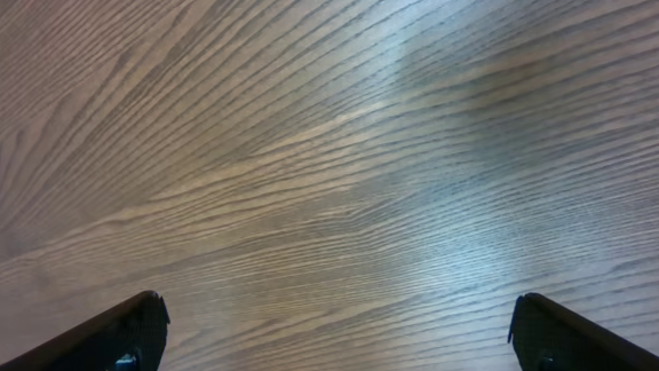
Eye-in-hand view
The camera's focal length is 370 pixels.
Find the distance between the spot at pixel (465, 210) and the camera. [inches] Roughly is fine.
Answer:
11in
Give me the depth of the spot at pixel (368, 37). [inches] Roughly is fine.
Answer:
9in
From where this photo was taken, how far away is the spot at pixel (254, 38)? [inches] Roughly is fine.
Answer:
10in
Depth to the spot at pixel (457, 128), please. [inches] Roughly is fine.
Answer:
10in
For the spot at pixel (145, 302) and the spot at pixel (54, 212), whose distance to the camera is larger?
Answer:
The spot at pixel (54, 212)
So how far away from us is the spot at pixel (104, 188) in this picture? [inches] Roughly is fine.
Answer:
15in
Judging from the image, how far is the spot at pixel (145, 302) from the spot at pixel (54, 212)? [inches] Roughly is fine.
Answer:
18in
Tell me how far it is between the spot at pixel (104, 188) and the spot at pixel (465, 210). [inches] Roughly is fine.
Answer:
14in
